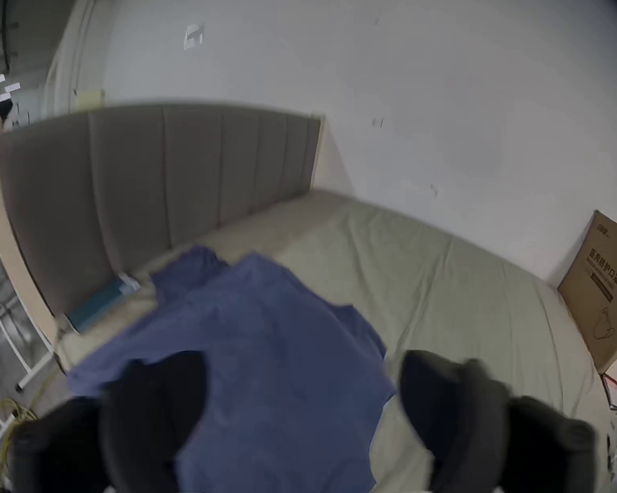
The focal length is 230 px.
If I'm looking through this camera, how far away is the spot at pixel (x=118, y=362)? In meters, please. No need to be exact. Approx. 0.21 m.
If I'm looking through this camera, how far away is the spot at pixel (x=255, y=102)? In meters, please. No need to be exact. Approx. 1.12 m.
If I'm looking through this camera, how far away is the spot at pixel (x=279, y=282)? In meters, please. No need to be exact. Approx. 0.43 m.
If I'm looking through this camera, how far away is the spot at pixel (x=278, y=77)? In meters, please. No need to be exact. Approx. 1.00 m.
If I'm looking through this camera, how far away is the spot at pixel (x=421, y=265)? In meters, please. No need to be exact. Approx. 0.62 m.
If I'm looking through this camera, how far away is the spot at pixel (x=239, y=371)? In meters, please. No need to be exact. Approx. 0.27 m.
